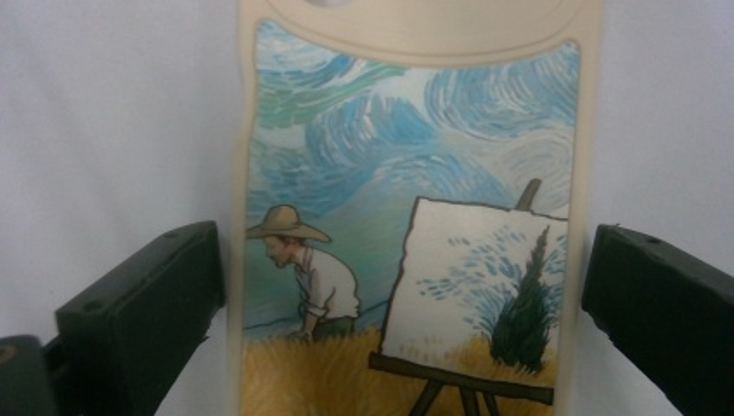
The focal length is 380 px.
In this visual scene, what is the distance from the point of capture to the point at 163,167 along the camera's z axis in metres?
0.098

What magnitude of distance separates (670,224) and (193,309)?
4.75 inches

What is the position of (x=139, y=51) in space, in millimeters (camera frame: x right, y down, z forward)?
(-58, -41, 96)

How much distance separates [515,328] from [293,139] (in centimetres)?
6.3

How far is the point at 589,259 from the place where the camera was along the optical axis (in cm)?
8.8

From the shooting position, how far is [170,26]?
0.096 meters

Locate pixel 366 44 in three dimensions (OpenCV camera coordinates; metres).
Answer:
(0.000, -0.034, 0.078)

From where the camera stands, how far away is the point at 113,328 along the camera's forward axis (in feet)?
0.174

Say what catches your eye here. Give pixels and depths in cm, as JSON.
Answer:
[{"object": "phone case", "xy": [416, 174], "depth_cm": 7.8}]

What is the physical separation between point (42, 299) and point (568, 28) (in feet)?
0.488

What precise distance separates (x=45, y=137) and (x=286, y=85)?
0.070m

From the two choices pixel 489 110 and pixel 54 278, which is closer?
pixel 489 110

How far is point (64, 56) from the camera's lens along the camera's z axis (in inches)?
3.77

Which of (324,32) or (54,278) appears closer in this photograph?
(324,32)

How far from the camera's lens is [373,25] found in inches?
3.12

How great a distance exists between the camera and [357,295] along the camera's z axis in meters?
0.078

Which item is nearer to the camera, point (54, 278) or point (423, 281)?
point (423, 281)

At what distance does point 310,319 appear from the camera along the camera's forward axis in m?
0.078
